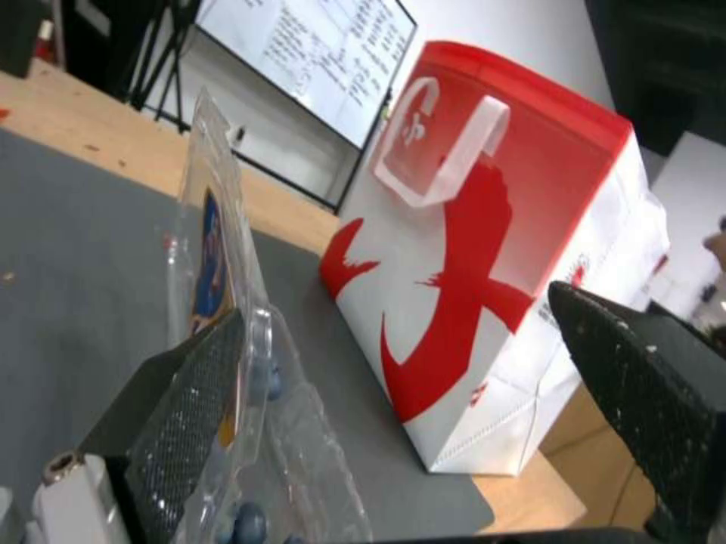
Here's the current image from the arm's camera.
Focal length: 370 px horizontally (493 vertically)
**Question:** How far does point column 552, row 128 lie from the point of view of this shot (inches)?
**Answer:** Point column 552, row 128 sits about 12.3 inches away.

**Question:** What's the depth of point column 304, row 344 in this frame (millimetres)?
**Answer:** It's about 385 millimetres away.

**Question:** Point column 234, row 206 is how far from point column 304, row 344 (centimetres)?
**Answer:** 24.5 centimetres or so.

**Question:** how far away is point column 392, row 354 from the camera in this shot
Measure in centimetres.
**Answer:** It's 40.6 centimetres away.

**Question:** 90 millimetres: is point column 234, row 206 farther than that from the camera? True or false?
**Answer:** True

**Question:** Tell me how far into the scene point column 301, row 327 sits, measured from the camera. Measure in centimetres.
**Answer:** Estimated at 40.8 centimetres.

